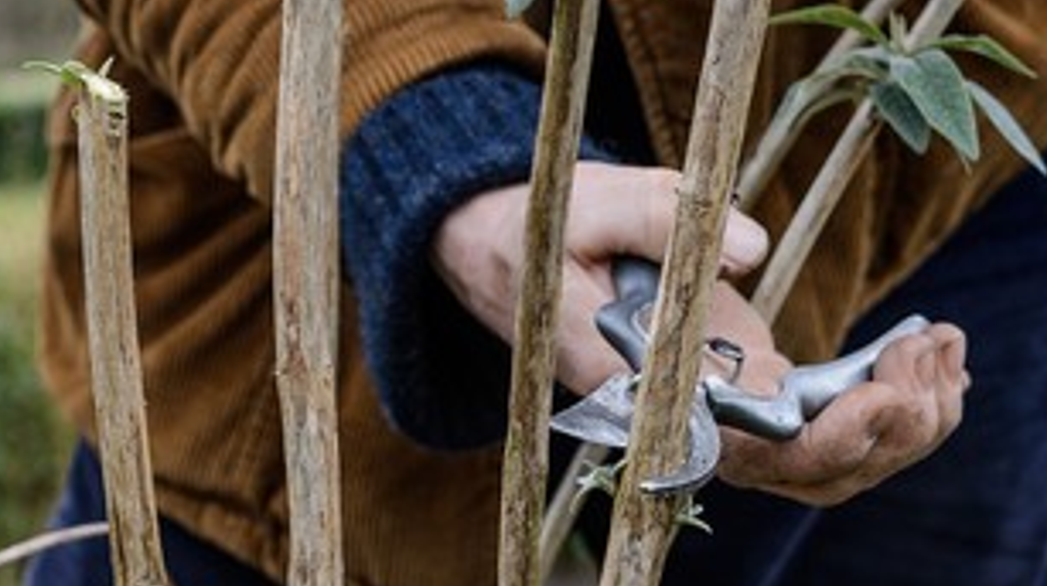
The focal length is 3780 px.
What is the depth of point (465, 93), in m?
1.357
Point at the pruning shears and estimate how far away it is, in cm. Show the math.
Position in the image: (714, 390)
Edges: (554, 417), (922, 328)
Size in pixels = √((922 − 554)² + (417 − 328)²) = 379 px
Real size ≈ 11.4 cm
Depth = focal length × real size / size in pixels = 3780 × 11.4 / 379 = 113.7 cm
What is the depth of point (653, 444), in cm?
109.6
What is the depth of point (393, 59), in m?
1.371
